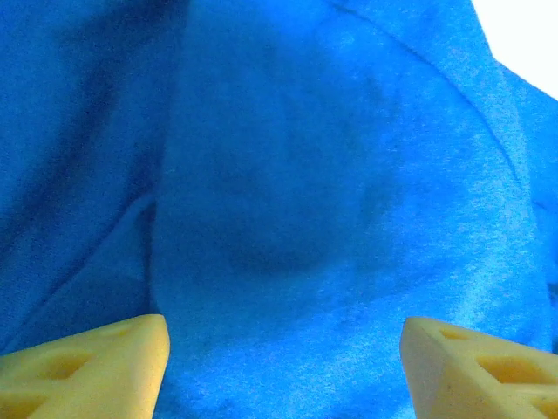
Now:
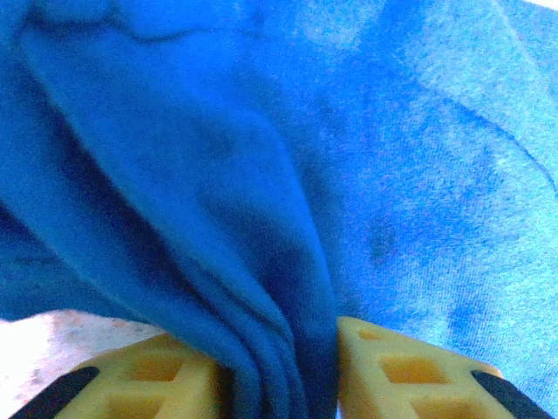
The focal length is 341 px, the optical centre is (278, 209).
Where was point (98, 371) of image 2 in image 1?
on the gripper
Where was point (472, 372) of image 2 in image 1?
on the gripper
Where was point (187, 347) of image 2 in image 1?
on the gripper
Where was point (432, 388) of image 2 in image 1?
on the gripper
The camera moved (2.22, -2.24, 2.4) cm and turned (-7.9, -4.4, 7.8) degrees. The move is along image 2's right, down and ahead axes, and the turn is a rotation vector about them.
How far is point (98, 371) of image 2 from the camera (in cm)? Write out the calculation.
Same point in image 1: it moves with the camera, so can't triangulate
Estimated depth: about 6.3 cm
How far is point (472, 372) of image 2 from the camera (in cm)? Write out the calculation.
Same point in image 1: it moves with the camera, so can't triangulate
Estimated depth: about 6.2 cm
